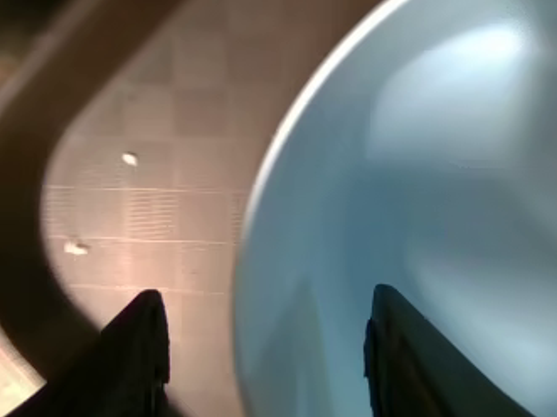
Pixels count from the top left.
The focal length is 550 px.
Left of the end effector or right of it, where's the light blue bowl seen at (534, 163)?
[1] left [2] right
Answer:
[2] right
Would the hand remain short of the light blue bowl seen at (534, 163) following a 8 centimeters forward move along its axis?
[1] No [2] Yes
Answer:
[1] No
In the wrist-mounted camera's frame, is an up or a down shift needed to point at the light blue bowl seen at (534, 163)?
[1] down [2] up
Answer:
[2] up
